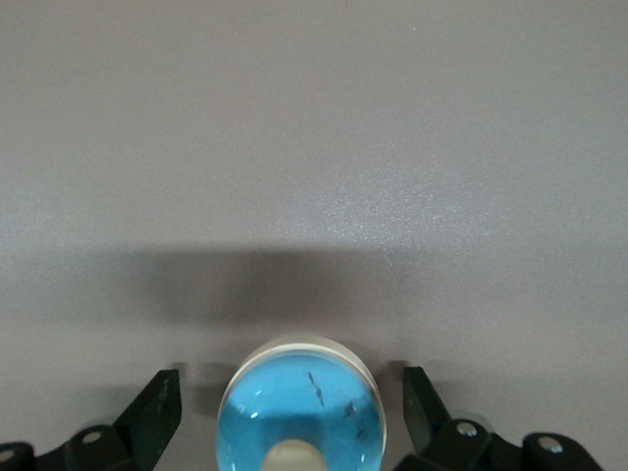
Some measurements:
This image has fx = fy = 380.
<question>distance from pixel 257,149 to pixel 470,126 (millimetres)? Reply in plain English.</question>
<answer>It's about 88 millimetres.</answer>
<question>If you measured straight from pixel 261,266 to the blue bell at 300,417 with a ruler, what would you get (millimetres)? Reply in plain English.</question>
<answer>Roughly 60 millimetres in a straight line.</answer>
